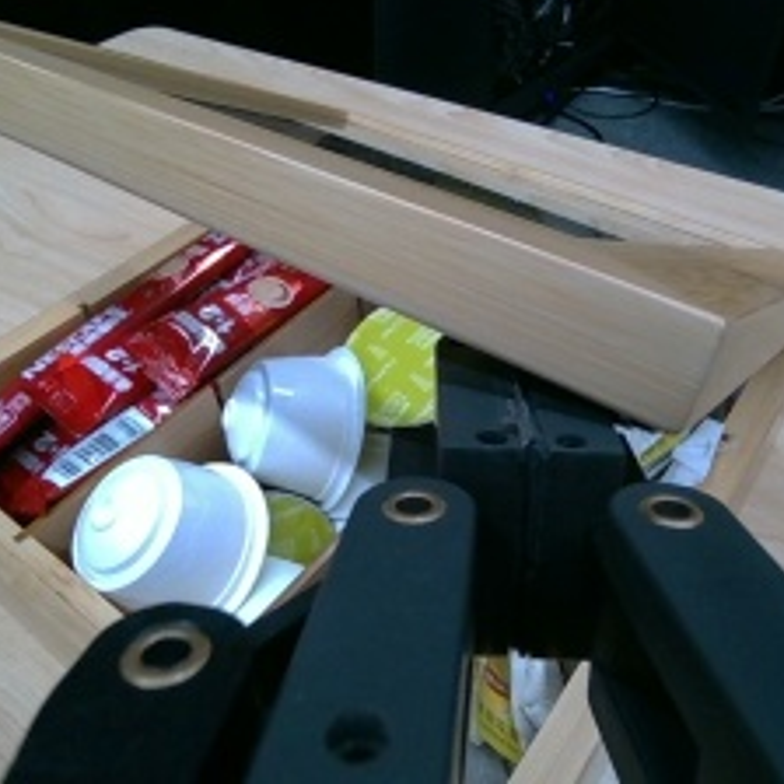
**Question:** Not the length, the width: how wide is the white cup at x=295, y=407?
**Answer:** 42 millimetres

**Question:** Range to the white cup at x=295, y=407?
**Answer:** 225 millimetres

